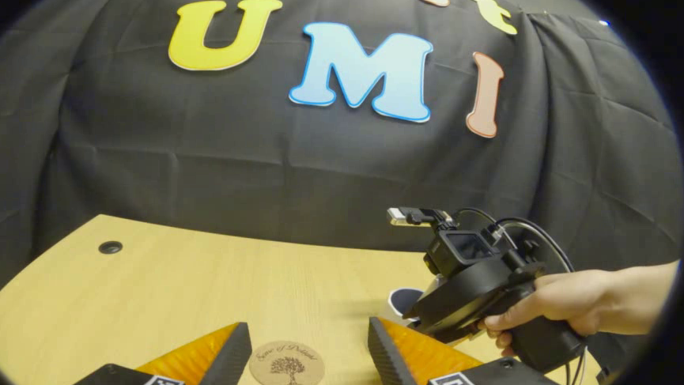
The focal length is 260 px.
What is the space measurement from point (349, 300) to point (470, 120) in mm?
720

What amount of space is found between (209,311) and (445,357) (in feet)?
1.270

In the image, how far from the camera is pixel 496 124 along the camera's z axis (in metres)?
0.765

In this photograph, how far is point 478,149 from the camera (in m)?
0.775

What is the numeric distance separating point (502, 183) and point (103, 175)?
4.578 ft

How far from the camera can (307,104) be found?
2.242 ft

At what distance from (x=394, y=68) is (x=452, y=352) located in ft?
2.600

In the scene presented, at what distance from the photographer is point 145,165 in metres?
0.603

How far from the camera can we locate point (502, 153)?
0.792m

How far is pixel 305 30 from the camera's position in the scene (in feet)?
2.061

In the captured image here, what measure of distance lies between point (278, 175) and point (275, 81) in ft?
1.045

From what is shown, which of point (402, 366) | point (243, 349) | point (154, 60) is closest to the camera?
point (402, 366)

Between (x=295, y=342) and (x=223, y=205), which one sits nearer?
(x=295, y=342)

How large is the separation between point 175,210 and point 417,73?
90.3 centimetres

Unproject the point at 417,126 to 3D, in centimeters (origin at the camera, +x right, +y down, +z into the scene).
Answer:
(23.6, -23.3, 73.2)

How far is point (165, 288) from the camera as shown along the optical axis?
1.141 ft

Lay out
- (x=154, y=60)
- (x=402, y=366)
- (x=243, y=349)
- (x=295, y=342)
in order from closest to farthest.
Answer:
(x=402, y=366) < (x=243, y=349) < (x=295, y=342) < (x=154, y=60)

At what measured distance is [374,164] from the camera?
0.741 metres

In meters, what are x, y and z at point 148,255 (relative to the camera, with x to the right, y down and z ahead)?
(-0.424, 0.151, 0.421)

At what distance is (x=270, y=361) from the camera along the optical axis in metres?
0.263

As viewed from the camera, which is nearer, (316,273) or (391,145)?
(316,273)

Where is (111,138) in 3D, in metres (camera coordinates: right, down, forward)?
(-0.718, -0.223, 0.541)

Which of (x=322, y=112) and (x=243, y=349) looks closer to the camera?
(x=243, y=349)
